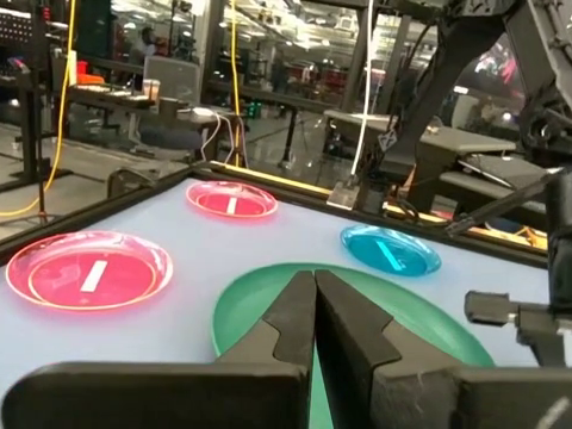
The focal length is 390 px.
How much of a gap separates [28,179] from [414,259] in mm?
2737

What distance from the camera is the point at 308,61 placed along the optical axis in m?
3.402

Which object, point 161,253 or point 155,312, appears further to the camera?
point 161,253

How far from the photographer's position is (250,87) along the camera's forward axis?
349.7cm

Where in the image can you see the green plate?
(403,315)

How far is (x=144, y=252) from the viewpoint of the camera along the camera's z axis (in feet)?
1.457

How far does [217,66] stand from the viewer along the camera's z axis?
350.7cm

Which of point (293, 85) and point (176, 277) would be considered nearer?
point (176, 277)

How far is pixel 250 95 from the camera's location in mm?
3468

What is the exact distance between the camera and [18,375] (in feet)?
0.882

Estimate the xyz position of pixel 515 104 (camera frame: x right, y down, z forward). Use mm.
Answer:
(748, -360, 1276)

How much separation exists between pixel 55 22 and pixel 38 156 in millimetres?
917

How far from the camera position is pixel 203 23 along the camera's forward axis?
337.2 centimetres

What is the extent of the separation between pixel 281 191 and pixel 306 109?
2797 mm

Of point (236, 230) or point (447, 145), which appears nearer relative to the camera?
point (236, 230)

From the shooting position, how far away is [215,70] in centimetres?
351.2

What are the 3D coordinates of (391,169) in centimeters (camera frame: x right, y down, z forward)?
(18.5, -7.9, 68.7)

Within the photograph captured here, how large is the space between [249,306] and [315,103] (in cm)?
322.0
